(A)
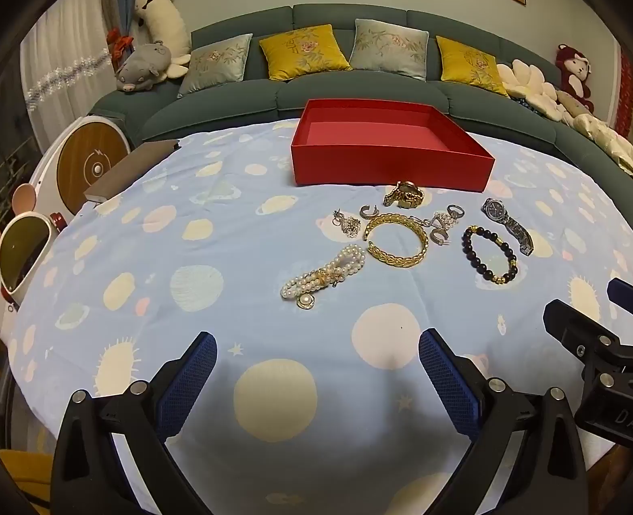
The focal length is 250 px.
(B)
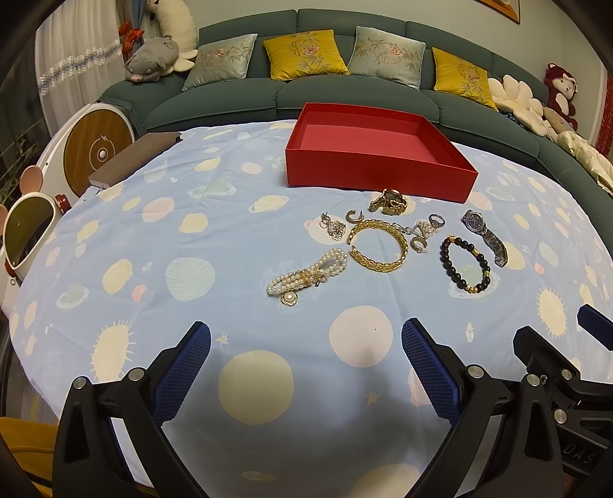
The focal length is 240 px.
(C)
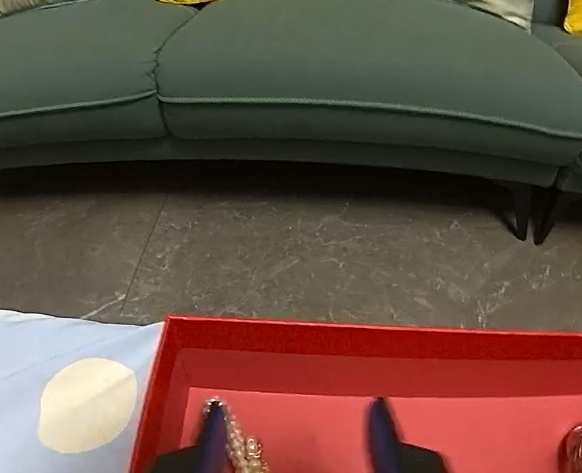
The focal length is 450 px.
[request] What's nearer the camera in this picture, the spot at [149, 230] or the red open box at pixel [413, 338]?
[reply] red open box at pixel [413, 338]
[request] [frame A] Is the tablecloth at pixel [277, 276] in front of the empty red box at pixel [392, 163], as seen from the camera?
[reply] Yes
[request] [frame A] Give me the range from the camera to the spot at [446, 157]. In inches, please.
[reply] 9.2
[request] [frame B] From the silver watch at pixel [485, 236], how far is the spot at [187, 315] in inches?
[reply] 12.6
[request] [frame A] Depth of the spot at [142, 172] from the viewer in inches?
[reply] 14.6
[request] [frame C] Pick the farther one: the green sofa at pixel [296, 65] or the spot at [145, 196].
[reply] spot at [145, 196]
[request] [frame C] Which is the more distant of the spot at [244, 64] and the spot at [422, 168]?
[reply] spot at [422, 168]
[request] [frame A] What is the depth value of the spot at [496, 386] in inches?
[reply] 2.3
